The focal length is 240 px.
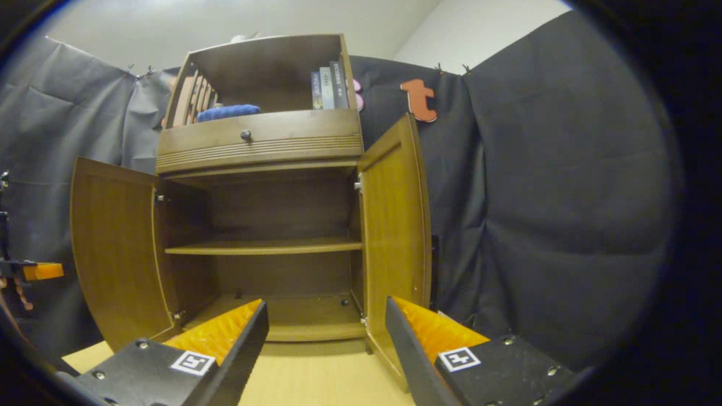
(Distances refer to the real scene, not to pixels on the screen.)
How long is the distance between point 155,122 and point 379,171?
747mm

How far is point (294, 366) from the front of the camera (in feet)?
1.054

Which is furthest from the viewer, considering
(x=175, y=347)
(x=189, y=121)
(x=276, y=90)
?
(x=276, y=90)

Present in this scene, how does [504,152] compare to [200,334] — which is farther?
[504,152]

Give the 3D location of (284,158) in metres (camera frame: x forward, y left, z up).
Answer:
(0.380, 0.132, 0.089)

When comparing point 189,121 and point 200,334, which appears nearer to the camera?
point 200,334

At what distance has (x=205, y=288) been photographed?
1.519 ft

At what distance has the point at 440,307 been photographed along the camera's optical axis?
0.738 meters

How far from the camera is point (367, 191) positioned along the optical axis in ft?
1.216

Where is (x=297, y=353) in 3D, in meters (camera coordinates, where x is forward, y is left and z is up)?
(0.368, 0.117, -0.354)

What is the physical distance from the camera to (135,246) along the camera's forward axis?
0.776 feet

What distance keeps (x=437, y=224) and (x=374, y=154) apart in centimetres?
52.2

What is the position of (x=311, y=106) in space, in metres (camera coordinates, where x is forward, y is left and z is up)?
(0.682, 0.153, 0.358)

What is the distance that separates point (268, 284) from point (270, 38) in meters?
0.808

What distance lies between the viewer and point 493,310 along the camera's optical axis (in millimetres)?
704

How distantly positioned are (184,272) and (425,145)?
0.841 m

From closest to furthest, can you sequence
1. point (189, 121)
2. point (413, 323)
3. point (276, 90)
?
point (413, 323)
point (189, 121)
point (276, 90)

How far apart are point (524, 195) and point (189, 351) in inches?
33.48

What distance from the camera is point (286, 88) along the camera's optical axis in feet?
2.206

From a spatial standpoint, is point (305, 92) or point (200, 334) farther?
point (305, 92)

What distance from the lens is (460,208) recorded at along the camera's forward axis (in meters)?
0.774

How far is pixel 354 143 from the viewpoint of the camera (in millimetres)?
410

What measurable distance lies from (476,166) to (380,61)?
0.609m
